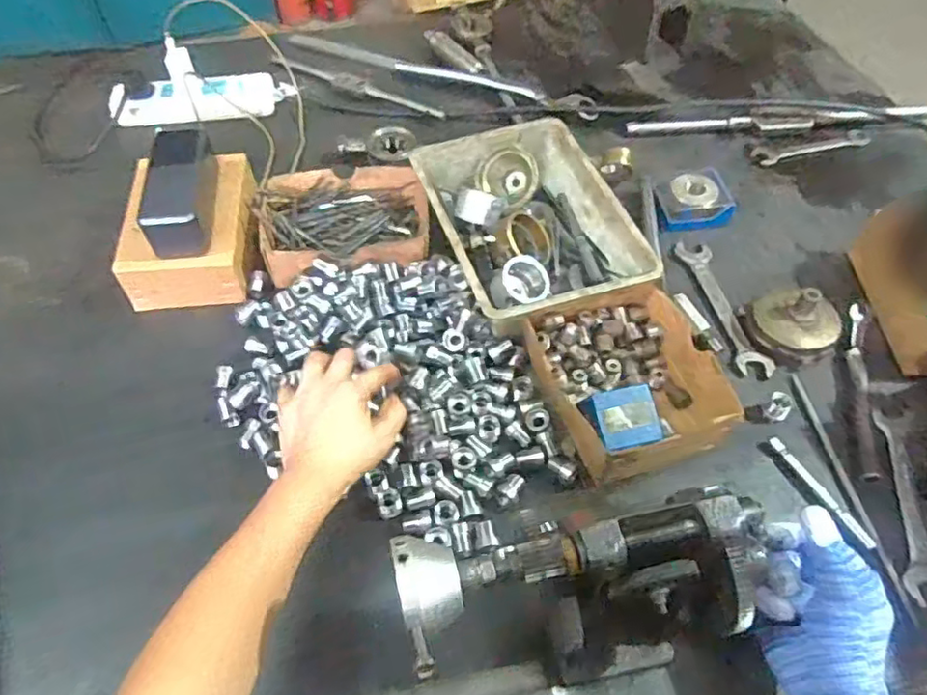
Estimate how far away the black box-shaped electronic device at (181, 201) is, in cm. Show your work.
Edges: (184, 128), (171, 259)
Real size across the line of sight ≈ 13.0 cm
Size in the image = √((184 − 171)² + (259 − 128)²) = 132 px
Focal length ≈ 640 px
Distance from the camera = focal length × real size / size in the image = 640 × 13.0 / 132 = 63.0 cm
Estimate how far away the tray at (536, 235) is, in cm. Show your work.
Edges: (410, 156), (662, 276)
Real size across the line of sight ≈ 28.4 cm
Size in the image = √((662 − 410)² + (276 − 156)²) = 279 px
Distance from the camera = focal length × real size / size in the image = 640 × 28.4 / 279 = 65.1 cm
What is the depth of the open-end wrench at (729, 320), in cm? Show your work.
Edges: (681, 241), (762, 380)
Real size across the line of sight ≈ 16.0 cm
Size in the image = √((762 − 681)² + (380 − 241)²) = 161 px
Distance from the camera = focal length × real size / size in the image = 640 × 16.0 / 161 = 63.6 cm
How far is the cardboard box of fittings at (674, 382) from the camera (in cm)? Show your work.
Edges: (582, 299), (656, 472)
Real size across the line of sight ≈ 16.6 cm
Size in the image = √((656 − 582)² + (472 − 299)²) = 188 px
Distance from the camera = focal length × real size / size in the image = 640 × 16.6 / 188 = 56.5 cm
